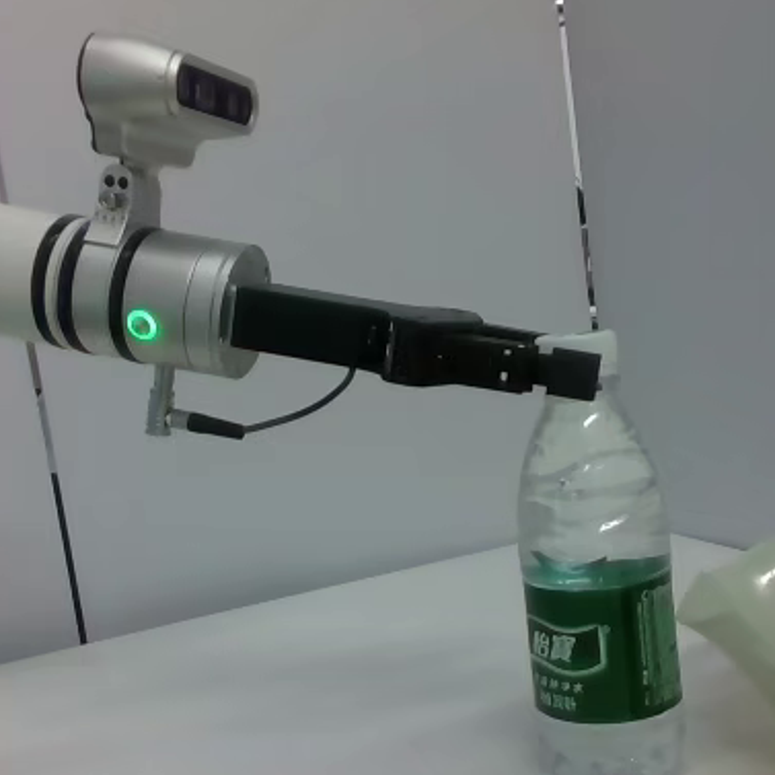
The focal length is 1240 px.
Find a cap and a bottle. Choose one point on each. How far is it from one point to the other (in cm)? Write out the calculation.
Cap: pixel (601, 342), depth ≈ 47.5 cm
Bottle: pixel (593, 521), depth ≈ 47.0 cm
Offset in the image plane ≈ 6.8 cm
Depth offset = 47.5 − 47.0 = 0.5 cm
Distance = √(offset in the image plane² + depth offset²) = √(6.8² + 0.5²) = 6.8 cm
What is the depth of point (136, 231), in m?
0.502
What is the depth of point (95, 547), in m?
0.840
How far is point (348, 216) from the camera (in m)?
0.871
